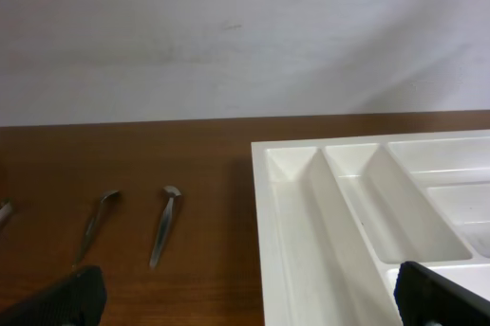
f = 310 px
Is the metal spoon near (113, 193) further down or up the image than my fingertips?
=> up
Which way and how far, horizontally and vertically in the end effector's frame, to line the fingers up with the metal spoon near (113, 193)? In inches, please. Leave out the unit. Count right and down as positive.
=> [-7.5, 5.5]
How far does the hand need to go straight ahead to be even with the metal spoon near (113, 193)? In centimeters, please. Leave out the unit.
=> 29.0
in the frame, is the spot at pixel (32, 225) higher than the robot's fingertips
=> yes
